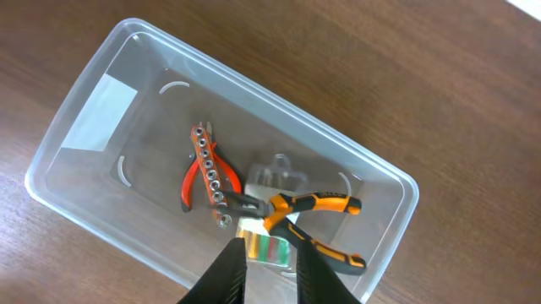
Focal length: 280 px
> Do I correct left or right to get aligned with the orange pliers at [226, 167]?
Left.
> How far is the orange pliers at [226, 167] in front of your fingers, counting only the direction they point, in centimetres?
~22.7 centimetres.
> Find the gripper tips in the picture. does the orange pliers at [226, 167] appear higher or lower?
Higher.
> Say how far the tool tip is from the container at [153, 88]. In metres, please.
~0.308 metres.
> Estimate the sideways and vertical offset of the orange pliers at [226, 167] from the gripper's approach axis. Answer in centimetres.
Left by 5.3 centimetres / down by 8.8 centimetres.
